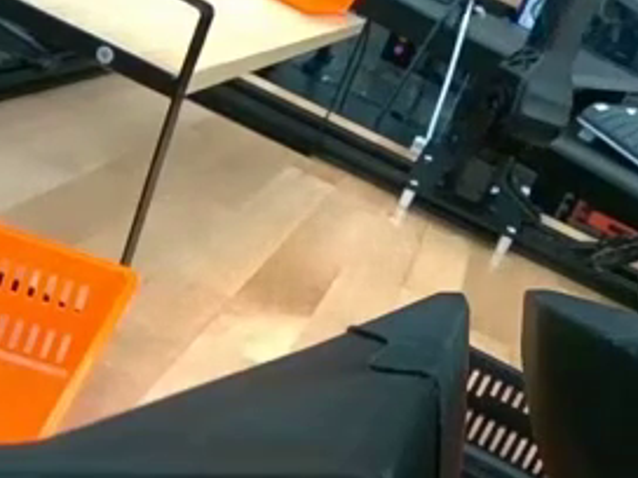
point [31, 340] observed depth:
372 millimetres
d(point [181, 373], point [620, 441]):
354 millimetres
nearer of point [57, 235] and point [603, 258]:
point [57, 235]
